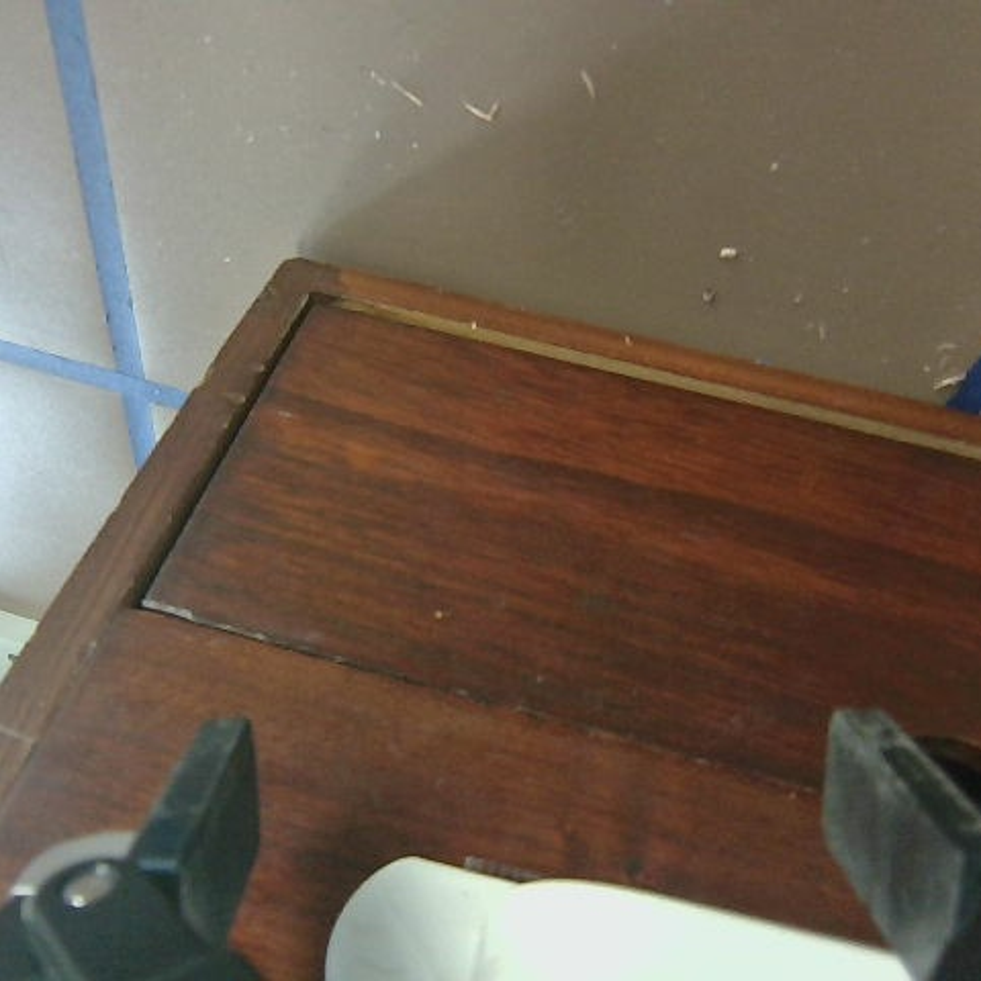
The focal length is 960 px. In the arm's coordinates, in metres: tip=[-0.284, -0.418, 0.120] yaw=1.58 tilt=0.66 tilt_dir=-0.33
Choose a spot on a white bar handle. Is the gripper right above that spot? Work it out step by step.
White bar handle: at (487, 932)
Going straight down, the gripper lands at: (644, 283)
Gap right in the picture ≈ -0.002 m
Gap up in the picture ≈ -0.018 m
Picture right, in the arm's axes = (cos(yaw), sin(yaw)) = (cos(1.58), sin(1.58)) = (-0.009, 1.000)
Picture up, in the arm's axes = (-sin(yaw), cos(yaw)) = (-1.000, -0.009)
Move = gap right × picture right + gap up × picture up = -0.002 × (-0.009, 1.000) + (-0.018) × (-1.000, -0.009) = (0.018, -0.002) m
Target = tip + move = (-0.284, -0.418) + (0.018, -0.002) = (-0.266, -0.420) m
Length of the move = √(0.018² + (-0.002)²) = 0.018 m
Lined up (within 0.02 m)? 0.018 < 0.02, so yes
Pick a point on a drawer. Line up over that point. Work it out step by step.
Drawer: at (620, 571)
Going straight down, the gripper lands at: (644, 283)
Gap right in the picture ≈ 0.007 m, ignoring height (the point only appears left of the landing spot because of the viewpoint)
Gap up in the picture ≈ -0.017 m
Picture right, in the arm's axes = (cos(yaw), sin(yaw)) = (cos(1.58), sin(1.58)) = (-0.009, 1.000)
Picture up, in the arm's axes = (-sin(yaw), cos(yaw)) = (-1.000, -0.009)
Move = gap right × picture right + gap up × picture up = 0.007 × (-0.009, 1.000) + (-0.017) × (-1.000, -0.009) = (0.017, 0.007) m
Target = tip + move = (-0.284, -0.418) + (0.017, 0.007) = (-0.267, -0.411) m
Length of the move = √(0.017² + 0.007²) = 0.018 m
Already lined up (within 0.02 m)? 0.018 < 0.02, so yes
